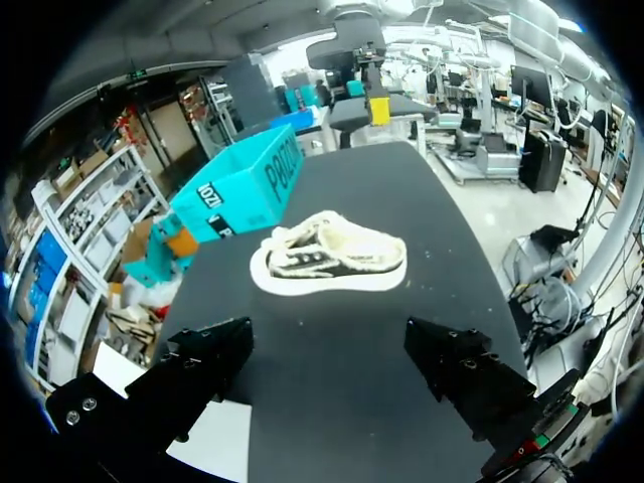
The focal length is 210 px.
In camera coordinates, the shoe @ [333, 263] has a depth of 27.4 centimetres.
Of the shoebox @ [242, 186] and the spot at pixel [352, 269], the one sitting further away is the shoebox @ [242, 186].
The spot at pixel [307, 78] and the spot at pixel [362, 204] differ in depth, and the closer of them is the spot at pixel [362, 204].
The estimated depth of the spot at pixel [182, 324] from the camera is 35.9 centimetres.
